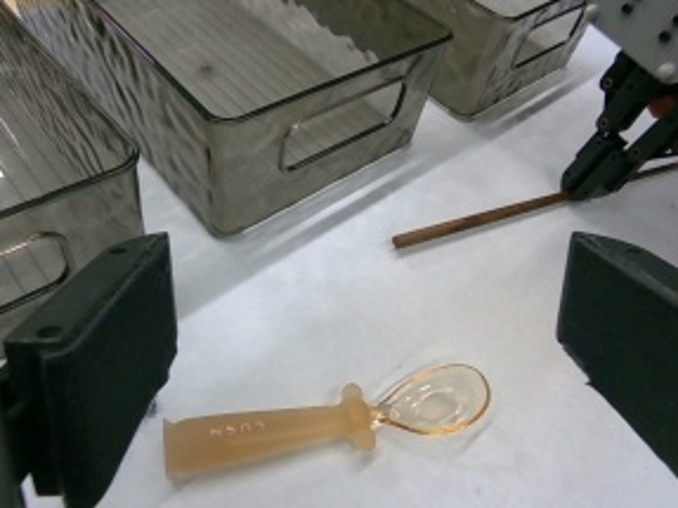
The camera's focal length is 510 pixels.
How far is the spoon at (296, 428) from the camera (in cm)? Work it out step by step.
True size ≈ 13.5 cm
Edges: (165, 455), (487, 391)
Apparent size = sqrt((487 - 165)^2 + (455 - 391)^2) = 328 px
Distance from the camera = focal length * true size / apparent size = 510 * 13.5 / 328 = 21.0 cm
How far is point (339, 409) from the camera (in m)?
0.204
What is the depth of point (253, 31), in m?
0.385
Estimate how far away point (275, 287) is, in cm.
24.4
